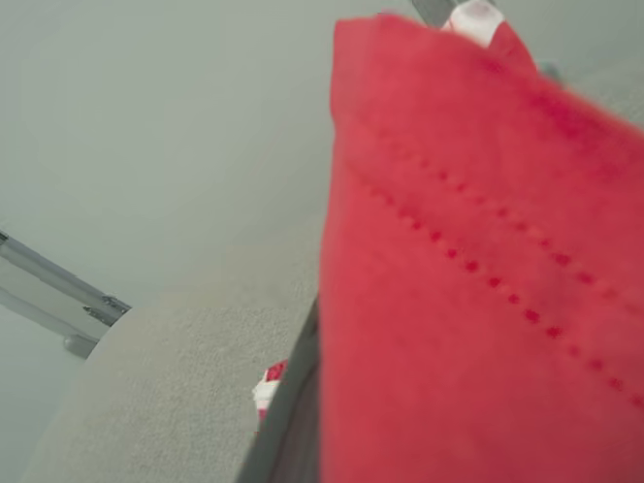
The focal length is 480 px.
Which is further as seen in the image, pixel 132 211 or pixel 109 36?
pixel 132 211

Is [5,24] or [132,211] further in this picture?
[132,211]

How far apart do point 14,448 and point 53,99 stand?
69.9 cm

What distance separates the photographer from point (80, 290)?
46.11 inches

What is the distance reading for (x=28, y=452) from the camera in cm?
99.4

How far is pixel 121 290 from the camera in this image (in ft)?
3.869

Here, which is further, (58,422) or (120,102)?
(120,102)

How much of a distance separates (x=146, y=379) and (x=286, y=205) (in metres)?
0.466

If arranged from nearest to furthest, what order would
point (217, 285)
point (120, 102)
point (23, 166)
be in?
point (217, 285) → point (120, 102) → point (23, 166)

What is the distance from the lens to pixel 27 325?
3.521ft

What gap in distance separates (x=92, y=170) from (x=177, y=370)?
0.608m

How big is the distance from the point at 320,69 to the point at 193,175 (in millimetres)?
321

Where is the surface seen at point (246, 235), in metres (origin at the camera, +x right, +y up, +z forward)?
(-0.141, 0.013, 0.918)

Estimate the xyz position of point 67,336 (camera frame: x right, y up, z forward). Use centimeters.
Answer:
(-58.1, -21.6, 112.9)

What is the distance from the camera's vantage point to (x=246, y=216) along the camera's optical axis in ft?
2.895

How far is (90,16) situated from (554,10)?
585mm

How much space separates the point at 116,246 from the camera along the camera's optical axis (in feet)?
3.411

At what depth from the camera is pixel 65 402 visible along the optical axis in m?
0.545

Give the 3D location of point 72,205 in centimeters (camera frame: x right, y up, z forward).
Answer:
(-48.9, 7.2, 95.9)

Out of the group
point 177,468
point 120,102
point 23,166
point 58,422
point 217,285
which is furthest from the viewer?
point 23,166

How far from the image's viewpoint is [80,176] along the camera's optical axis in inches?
35.00

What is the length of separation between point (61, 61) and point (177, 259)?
1.479ft

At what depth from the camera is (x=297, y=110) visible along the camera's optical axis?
68.4cm
